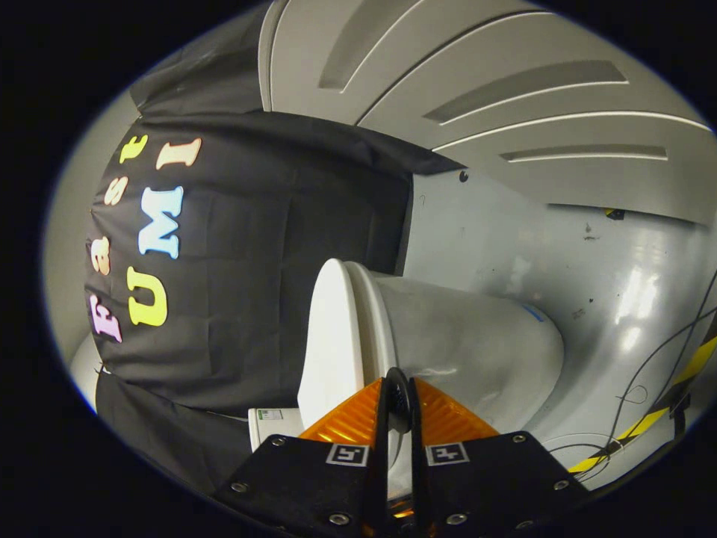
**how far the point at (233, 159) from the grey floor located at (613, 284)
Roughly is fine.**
139 centimetres

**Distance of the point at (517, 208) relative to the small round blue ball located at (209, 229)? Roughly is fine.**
not in the image

